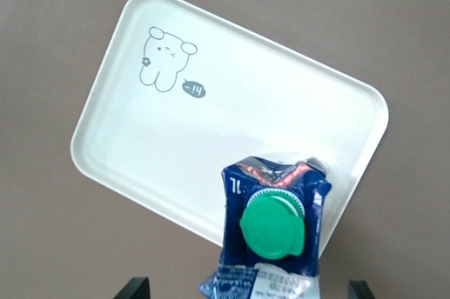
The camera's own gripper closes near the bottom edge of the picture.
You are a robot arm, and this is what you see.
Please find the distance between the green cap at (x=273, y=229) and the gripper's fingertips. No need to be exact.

Looks like 5 cm.

